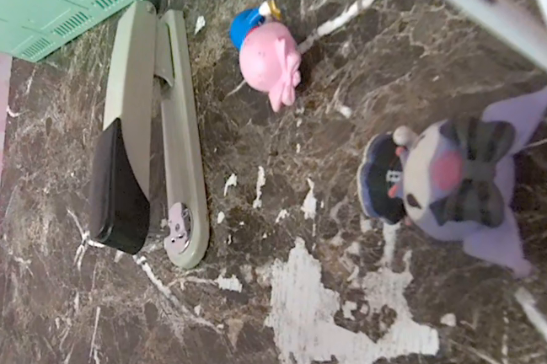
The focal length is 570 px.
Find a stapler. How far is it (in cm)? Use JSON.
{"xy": [152, 38], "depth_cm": 34.0}
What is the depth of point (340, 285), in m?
0.24
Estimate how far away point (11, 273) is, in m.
0.57
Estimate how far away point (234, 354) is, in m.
0.29
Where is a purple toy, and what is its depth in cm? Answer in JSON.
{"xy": [438, 178], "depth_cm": 17.5}
